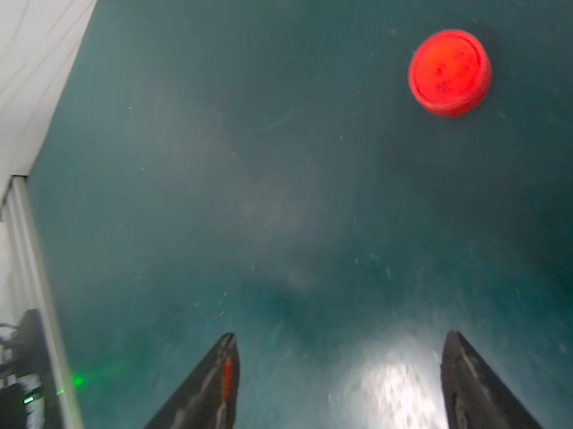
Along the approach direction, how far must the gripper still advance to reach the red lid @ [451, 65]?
I'd say 81mm.
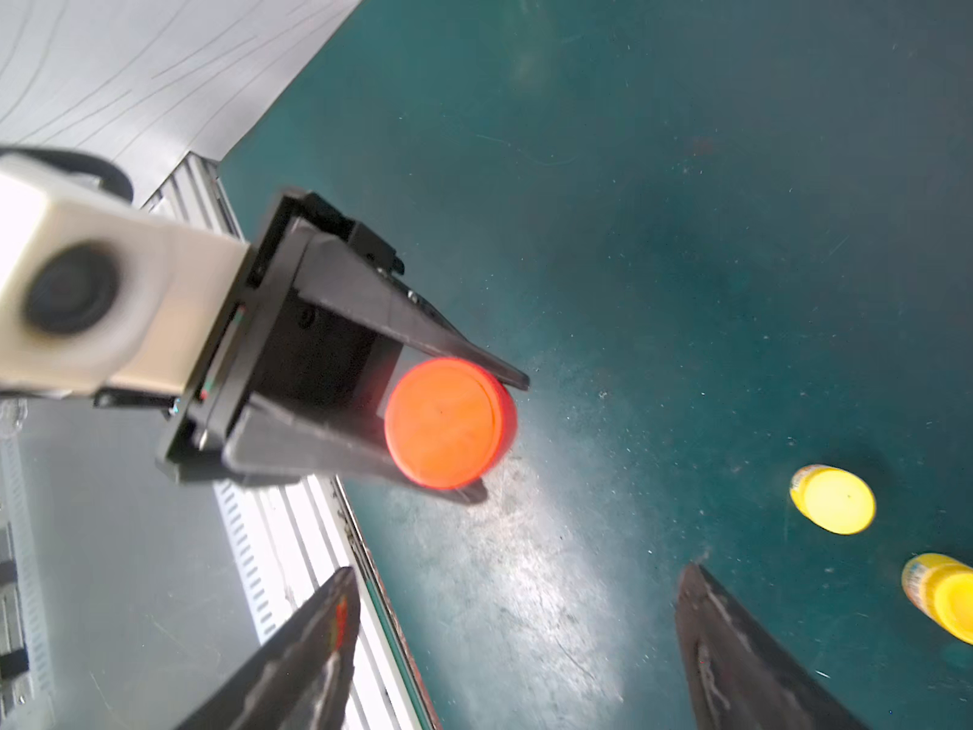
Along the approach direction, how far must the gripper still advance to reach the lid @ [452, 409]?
I'd say 31mm.
